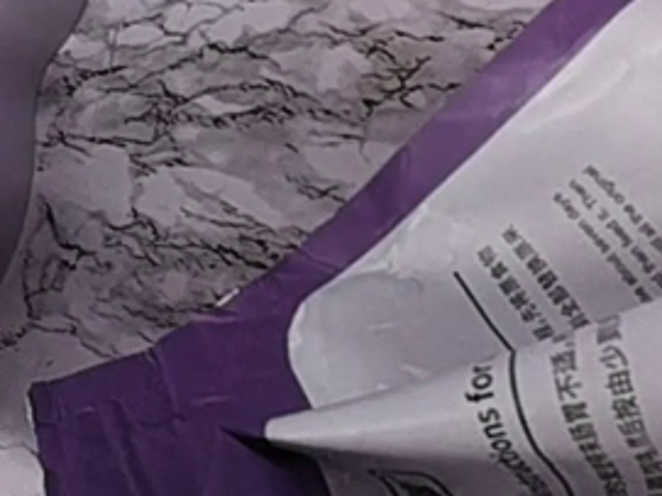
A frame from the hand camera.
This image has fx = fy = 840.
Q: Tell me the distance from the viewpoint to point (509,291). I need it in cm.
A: 12.5
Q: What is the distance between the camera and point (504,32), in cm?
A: 25.7
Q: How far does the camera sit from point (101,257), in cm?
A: 29.5
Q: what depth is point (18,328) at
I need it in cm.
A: 30.3
